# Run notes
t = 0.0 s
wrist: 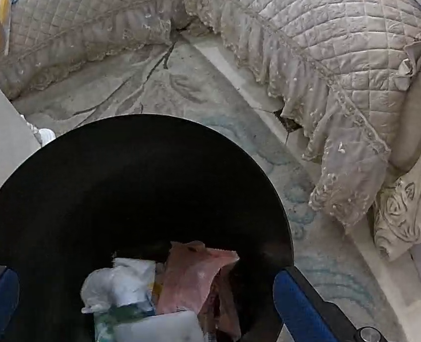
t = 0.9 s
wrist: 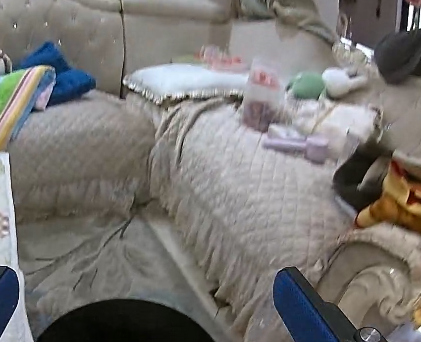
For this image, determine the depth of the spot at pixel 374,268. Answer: 48.0 cm.
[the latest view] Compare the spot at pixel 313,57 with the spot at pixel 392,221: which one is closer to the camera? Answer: The spot at pixel 392,221.
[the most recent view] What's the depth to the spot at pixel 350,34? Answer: 244.0 cm.
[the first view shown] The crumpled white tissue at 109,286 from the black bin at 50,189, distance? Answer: 11.5 cm.
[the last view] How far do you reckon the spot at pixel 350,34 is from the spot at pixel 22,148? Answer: 277.2 cm.
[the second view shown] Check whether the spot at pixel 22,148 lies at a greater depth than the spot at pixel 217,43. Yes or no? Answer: No.
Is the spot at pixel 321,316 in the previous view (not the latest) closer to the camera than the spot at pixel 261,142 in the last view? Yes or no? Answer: Yes.
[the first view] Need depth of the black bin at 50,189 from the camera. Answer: 20.8 cm.
